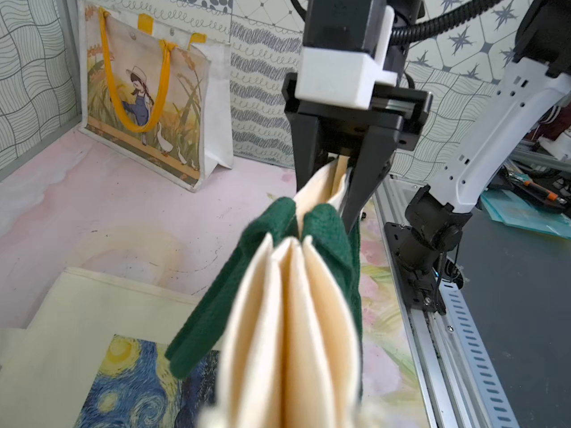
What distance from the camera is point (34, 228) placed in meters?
0.45

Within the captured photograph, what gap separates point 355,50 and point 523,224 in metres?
0.86

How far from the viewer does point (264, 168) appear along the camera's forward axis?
0.72 meters

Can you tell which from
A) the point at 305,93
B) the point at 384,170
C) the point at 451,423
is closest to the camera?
the point at 305,93

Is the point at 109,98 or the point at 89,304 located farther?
the point at 109,98

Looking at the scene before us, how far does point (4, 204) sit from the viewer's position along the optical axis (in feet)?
1.55

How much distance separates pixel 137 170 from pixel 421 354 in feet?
1.95

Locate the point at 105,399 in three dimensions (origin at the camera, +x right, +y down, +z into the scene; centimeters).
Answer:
(-19.2, 18.6, 31.3)

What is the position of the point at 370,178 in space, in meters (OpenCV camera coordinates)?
(0.056, -0.022, 0.204)

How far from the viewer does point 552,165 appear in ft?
3.81

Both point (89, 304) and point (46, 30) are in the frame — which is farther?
point (46, 30)

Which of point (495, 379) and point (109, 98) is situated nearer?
point (495, 379)

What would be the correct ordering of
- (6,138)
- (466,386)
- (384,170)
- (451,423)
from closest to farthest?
1. (384,170)
2. (451,423)
3. (466,386)
4. (6,138)

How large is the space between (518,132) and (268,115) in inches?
20.05

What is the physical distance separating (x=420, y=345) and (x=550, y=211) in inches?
27.06

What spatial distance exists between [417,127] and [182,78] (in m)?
0.43

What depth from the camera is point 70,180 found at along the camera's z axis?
54.4 centimetres

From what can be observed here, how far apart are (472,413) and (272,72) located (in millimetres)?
678

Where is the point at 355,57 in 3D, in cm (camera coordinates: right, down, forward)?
(3.0, -6.2, 13.0)

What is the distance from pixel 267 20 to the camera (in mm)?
628

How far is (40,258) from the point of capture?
41.9cm

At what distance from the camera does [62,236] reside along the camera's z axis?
17.86 inches

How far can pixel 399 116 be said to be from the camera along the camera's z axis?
19.7cm
